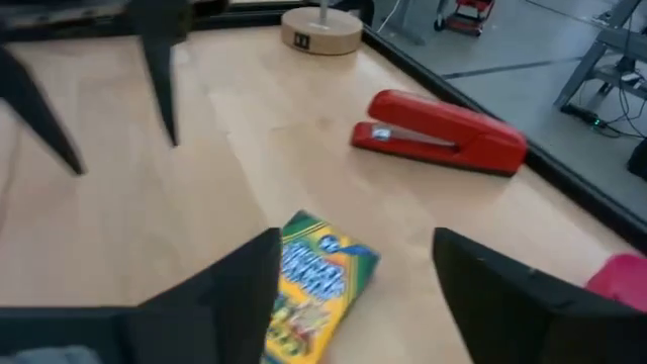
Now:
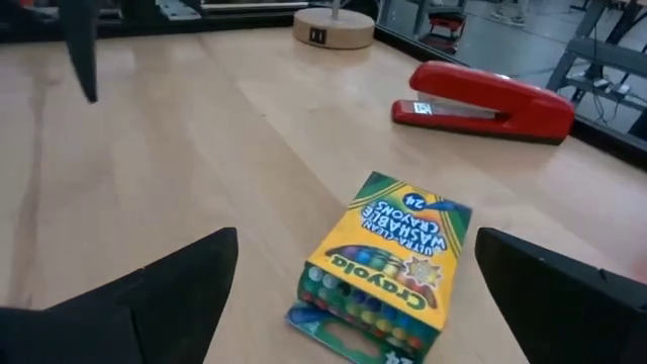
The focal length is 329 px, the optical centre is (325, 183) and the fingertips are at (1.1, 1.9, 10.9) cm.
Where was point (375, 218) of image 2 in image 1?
[287, 260]
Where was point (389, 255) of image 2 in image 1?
[287, 298]
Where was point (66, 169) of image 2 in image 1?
[34, 185]
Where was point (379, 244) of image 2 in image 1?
[282, 286]
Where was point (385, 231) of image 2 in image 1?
[291, 273]
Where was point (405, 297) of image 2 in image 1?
[283, 344]
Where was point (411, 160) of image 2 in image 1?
[357, 188]
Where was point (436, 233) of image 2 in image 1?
[339, 277]
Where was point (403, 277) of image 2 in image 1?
[291, 322]
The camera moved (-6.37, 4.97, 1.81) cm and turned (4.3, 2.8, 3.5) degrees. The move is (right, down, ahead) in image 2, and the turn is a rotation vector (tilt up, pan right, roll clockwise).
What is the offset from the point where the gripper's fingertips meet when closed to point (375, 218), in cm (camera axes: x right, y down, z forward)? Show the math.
In image 1: (287, 260)
Lens distortion: small
Corrected for the turn = (287, 260) rotated by (-4.3, -2.8, -3.5) degrees = (275, 290)
Parallax in x = 275 - 375 = -100 px
Pixels from centre = 275 - 325 = -50 px
Depth = (focal length * move right - pixels from centre * move ahead) / parallax = (329 * (-6.37) - (-50) * 1.81) / (-100) = (-2095.73 - (-90.5)) / (-100) = -2005.23 / (-100) = 20.1 cm
Right of the camera = (x - centre x) * depth / focal length = (375 - 325) * 20.1 / 329 = 3.1 cm
Down from the camera = (y - centre y) * depth / focal length = (218 - 183) * 20.1 / 329 = 2.1 cm
Offset = (right, down, depth) - fingertips = (3.1, 2.1, 20.1) - (1.1, 1.9, 10.9) = (2.0, 0.2, 9.2) cm
Would the fingertips close on that exact spot? no
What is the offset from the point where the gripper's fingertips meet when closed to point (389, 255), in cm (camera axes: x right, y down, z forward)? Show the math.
In image 1: (287, 298)
Lens distortion: small
Corrected for the turn = (287, 298) rotated by (-4.3, -2.8, -3.5) degrees = (277, 330)
Parallax in x = 277 - 389 = -112 px
Pixels from centre = 277 - 325 = -48 px
Depth = (focal length * move right - pixels from centre * move ahead) / parallax = (329 * (-6.37) - (-48) * 1.81) / (-112) = (-2095.73 - (-86.88)) / (-112) = -2008.85 / (-112) = 17.9 cm
Right of the camera = (x - centre x) * depth / focal length = (389 - 325) * 17.9 / 329 = 3.5 cm
Down from the camera = (y - centre y) * depth / focal length = (255 - 183) * 17.9 / 329 = 3.9 cm
Offset = (right, down, depth) - fingertips = (3.5, 3.9, 17.9) - (1.1, 1.9, 10.9) = (2.4, 2.0, 7.0) cm
Would the fingertips close on that exact spot? no
